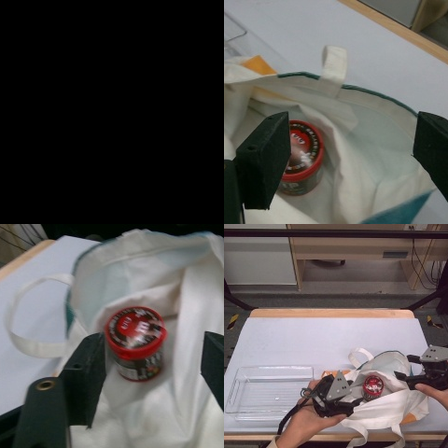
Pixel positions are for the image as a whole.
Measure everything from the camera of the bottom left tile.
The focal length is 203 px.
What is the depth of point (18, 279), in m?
0.43
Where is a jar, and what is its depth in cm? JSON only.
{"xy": [136, 343], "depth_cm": 20.6}
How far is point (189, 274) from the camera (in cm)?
26.0
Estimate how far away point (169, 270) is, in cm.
27.8
